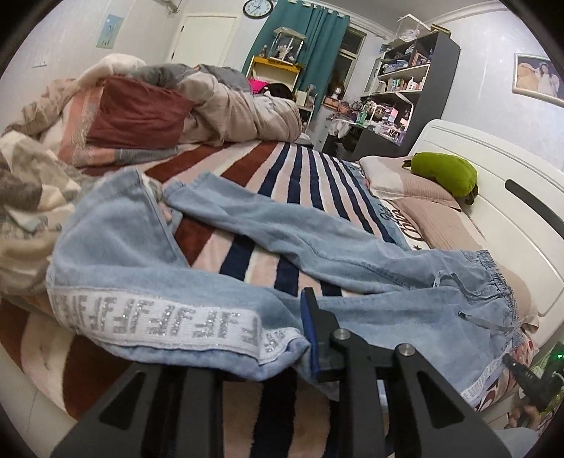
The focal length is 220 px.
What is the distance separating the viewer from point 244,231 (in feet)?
1.029

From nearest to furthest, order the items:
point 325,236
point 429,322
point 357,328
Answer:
1. point 357,328
2. point 429,322
3. point 325,236

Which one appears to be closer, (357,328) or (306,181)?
(357,328)

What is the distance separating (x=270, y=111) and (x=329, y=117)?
6.929 ft

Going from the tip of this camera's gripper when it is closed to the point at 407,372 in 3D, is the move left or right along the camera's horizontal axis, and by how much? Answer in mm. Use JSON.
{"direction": "right", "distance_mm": 42}

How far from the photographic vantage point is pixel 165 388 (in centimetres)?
4.9

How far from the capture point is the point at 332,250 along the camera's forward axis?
366 millimetres

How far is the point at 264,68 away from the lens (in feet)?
7.146

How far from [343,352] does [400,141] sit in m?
1.799

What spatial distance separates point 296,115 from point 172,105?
2.567 feet

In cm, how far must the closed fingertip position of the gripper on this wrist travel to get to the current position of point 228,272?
14.5

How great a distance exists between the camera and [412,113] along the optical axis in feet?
4.043

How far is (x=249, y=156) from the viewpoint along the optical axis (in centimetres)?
73.3

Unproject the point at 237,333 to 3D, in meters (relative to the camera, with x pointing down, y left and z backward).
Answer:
(0.033, 0.014, -0.067)

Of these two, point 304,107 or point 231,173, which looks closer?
point 231,173

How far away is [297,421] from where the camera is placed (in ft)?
0.445

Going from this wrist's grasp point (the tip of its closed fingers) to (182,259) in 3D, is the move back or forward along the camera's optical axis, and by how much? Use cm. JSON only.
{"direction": "forward", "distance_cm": 6.6}

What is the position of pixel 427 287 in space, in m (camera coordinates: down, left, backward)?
(0.095, -0.278, -0.329)

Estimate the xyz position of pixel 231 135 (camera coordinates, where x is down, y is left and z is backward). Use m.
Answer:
(-0.390, 0.185, -0.746)

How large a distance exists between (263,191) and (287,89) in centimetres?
183.2

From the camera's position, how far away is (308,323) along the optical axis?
9.1 cm

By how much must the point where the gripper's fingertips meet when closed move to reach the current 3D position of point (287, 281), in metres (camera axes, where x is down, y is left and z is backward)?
(0.024, -0.010, -0.153)

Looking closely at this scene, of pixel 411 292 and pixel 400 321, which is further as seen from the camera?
pixel 411 292

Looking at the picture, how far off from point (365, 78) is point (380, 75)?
50.5 centimetres

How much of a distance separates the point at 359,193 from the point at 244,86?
0.682m

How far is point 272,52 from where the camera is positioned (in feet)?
6.637

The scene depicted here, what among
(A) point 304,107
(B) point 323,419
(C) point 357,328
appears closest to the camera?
(B) point 323,419
